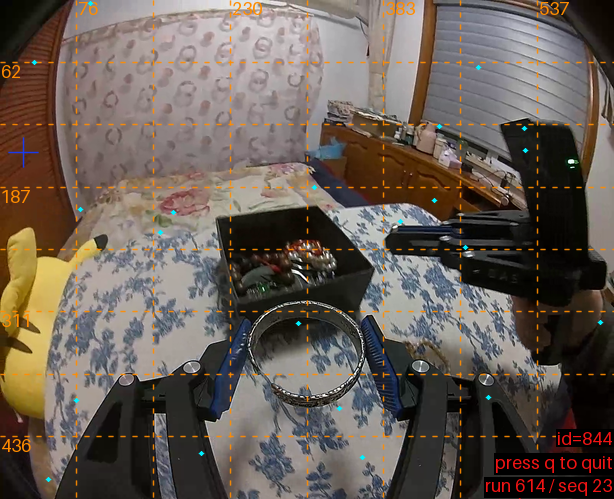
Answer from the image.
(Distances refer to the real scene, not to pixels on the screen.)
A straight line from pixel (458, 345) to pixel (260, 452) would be 229 millimetres long.
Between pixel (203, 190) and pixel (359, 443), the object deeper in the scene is pixel (203, 190).
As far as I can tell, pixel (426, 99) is 1467 millimetres from the camera.
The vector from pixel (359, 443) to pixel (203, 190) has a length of 1199 millimetres.
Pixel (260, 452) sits 129 millimetres from the camera.
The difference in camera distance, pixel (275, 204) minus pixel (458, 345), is 805 millimetres.
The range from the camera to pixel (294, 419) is 154 millimetres.
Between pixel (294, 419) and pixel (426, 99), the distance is 2242 millimetres.
